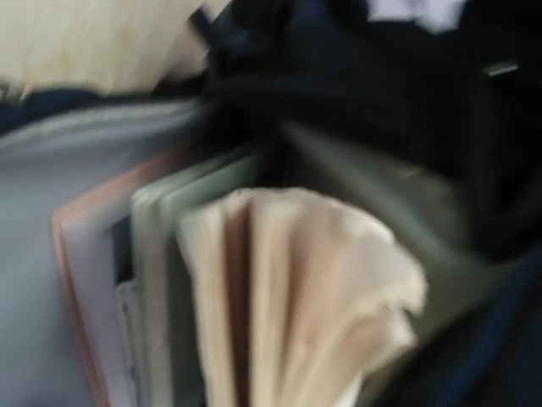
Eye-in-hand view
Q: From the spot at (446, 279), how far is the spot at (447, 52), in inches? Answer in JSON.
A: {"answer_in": 3.4}
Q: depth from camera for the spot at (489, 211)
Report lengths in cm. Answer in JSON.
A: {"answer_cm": 14.2}
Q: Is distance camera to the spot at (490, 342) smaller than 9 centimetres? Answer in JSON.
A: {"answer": false}
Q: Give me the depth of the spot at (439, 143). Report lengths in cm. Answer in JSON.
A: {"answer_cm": 16.0}
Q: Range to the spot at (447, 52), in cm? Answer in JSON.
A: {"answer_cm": 15.1}
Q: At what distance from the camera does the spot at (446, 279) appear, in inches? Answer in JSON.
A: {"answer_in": 6.0}
